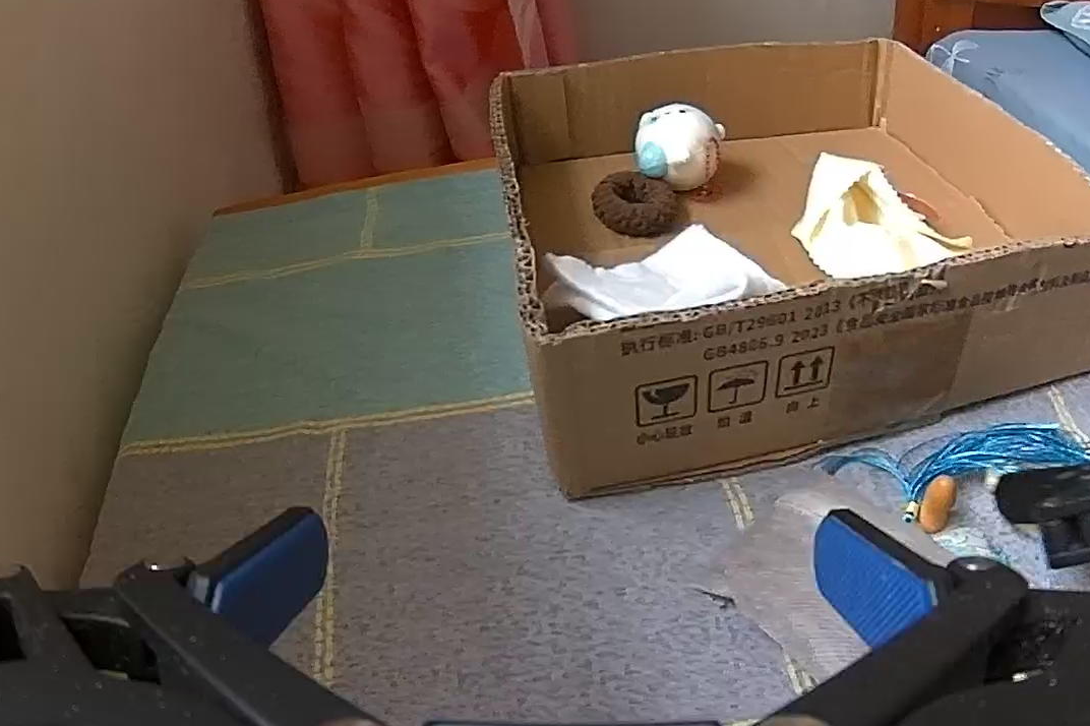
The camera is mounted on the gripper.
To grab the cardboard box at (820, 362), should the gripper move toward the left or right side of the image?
Right.
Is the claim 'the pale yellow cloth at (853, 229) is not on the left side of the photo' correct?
Yes.
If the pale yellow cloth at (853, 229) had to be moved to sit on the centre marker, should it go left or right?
Left.
